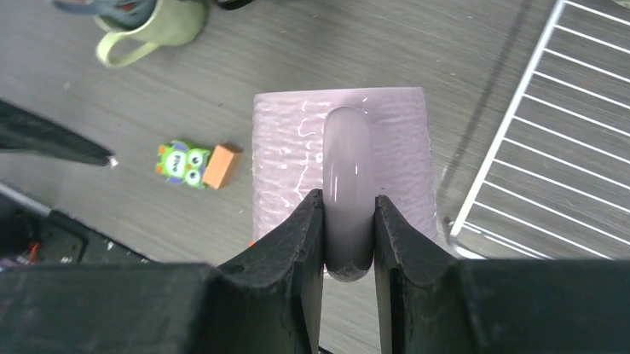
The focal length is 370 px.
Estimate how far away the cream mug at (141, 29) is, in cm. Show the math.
True size ≈ 12.3 cm
Edge pixels: (97, 45), (205, 7)
Apparent size = √((205 - 97)² + (45 - 7)²) = 114 px
Distance from the camera = focal length · true size / apparent size = 370 · 12.3 / 114 = 39.9 cm
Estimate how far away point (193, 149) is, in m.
0.452
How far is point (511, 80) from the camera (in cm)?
40.3
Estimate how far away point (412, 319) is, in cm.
6.0
